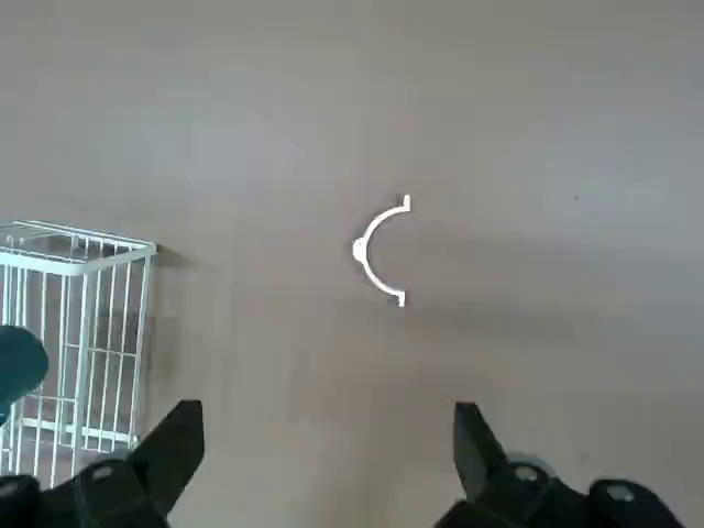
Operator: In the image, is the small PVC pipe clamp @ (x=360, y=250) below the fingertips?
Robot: no
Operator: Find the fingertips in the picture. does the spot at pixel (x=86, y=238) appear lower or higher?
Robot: higher
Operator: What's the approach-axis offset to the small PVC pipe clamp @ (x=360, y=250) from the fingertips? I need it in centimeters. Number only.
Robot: 44.0
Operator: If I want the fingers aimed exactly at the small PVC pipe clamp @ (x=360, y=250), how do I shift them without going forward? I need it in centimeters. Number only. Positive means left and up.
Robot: (-0.9, 2.3)
